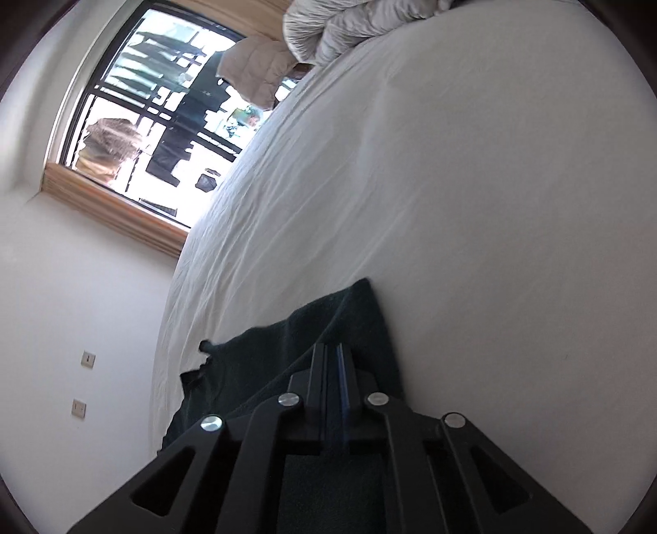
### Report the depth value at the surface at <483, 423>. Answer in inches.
About 3in from the camera.

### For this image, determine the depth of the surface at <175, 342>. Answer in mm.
I'd estimate 515mm.

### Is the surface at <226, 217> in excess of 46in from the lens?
no

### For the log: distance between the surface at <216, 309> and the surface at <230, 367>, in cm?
It's about 17cm.

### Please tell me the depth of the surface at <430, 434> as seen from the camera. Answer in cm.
Estimated at 6cm.

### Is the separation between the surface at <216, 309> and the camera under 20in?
yes

